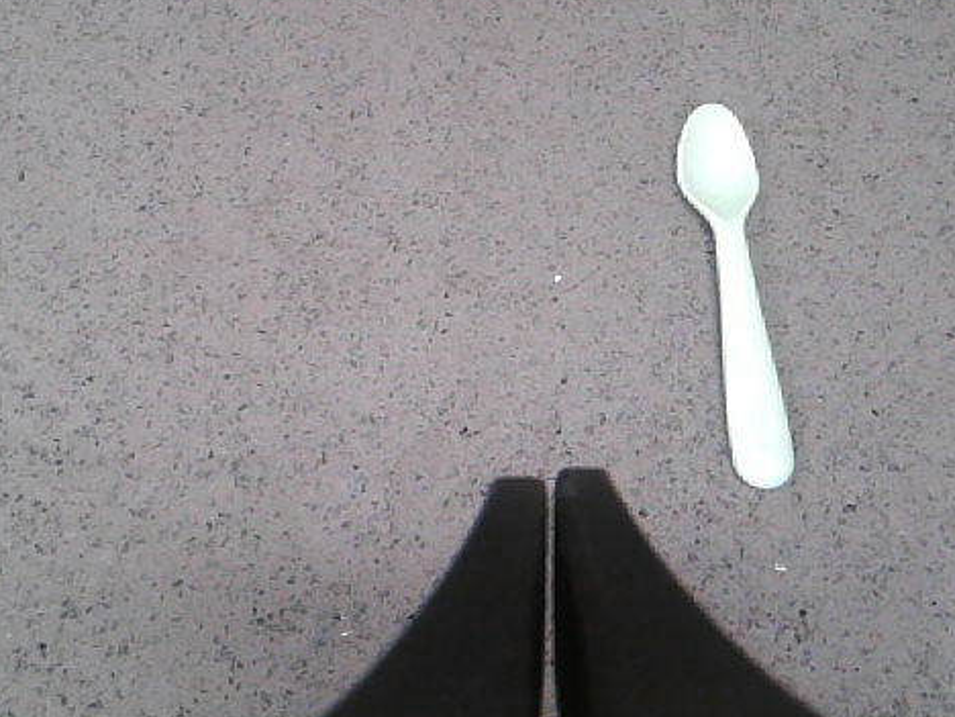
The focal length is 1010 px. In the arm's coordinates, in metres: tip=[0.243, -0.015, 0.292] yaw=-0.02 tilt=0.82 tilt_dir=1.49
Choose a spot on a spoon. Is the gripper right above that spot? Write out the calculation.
Spoon: pixel (715, 156)
Going straight down, the gripper lands at: (485, 674)
Gap right in the image ≈ 0.086 m
Gap up in the image ≈ 0.193 m
Image right, in the arm's axes = (cos(yaw), sin(yaw)) = (cos(-0.02), sin(-0.02)) = (1.000, -0.020)
Image up, in the arm's axes = (-sin(yaw), cos(yaw)) = (0.020, 1.000)
Move = gap right × image right + gap up × image up = 0.086 × (1.000, -0.020) + 0.193 × (0.020, 1.000) = (0.090, 0.191) m
New position = tip + move = (0.243, -0.015) + (0.090, 0.191) = (0.333, 0.176) m
Length of the move = √(0.090² + 0.191²) = 0.211 m
Lined up (within 0.02 m)? 0.211 ≥ 0.02, so no
